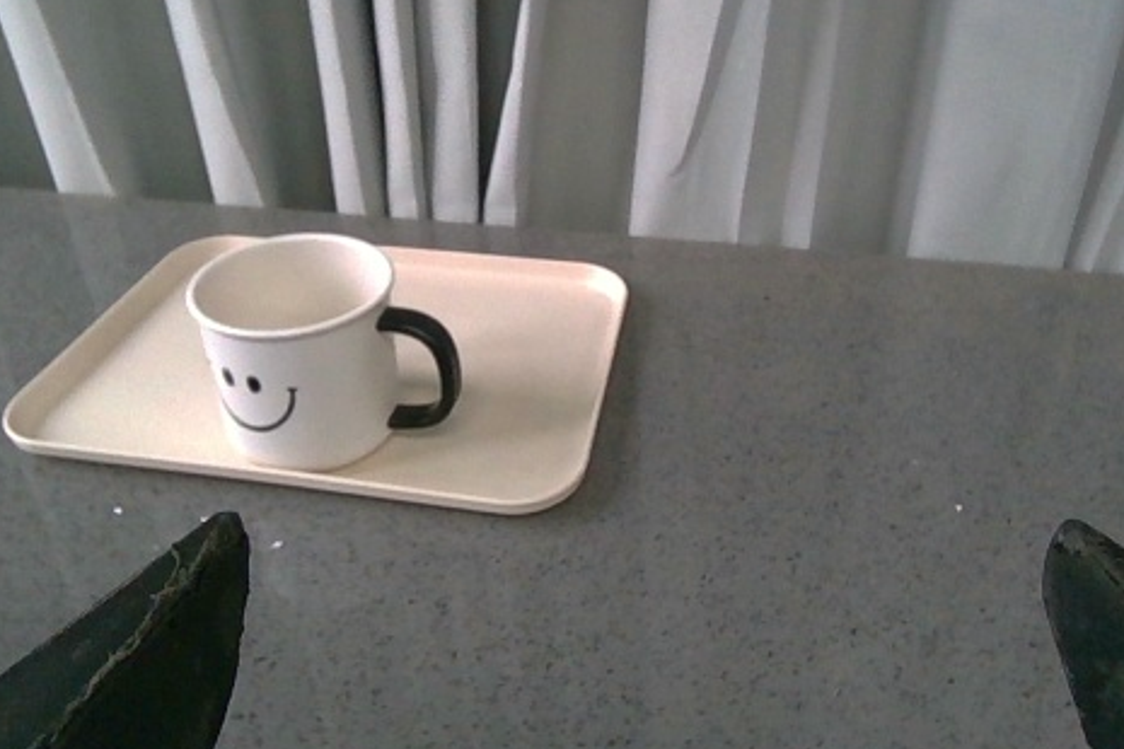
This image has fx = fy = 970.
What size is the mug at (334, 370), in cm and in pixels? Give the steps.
True size ~ 12.1 cm
Endpoints: (289, 236), (363, 456)
Size in the image = sqrt((363 - 289)**2 + (456 - 236)**2) = 232 px
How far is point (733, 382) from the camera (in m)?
0.538
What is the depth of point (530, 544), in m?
0.432
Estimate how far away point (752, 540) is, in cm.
43.3
